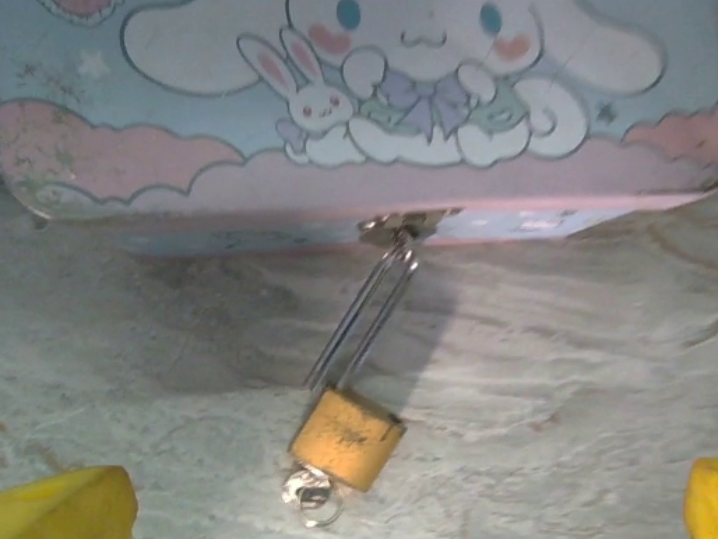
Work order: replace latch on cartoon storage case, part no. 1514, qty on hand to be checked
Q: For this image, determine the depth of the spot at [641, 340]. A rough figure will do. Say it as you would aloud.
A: twenty-one centimetres
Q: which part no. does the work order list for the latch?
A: The work order lists part no. 1514.
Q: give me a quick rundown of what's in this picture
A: A pastel case with a cartoon white long-eared character and a bunny sits on a grey marbled surface, with a long-shackle padlock hanging off its latch, a key in the lock, and yellow gripper tips at the bottom corners.
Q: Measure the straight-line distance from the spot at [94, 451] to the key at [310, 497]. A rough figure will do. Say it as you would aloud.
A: seven centimetres
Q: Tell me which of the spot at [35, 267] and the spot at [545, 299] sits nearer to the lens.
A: the spot at [35, 267]
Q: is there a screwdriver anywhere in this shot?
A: No, no screwdriver visible.
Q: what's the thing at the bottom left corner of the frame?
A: It's a yellow fingertip, most likely part of the gripper.
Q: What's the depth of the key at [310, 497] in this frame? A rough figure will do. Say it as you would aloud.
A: eighteen centimetres
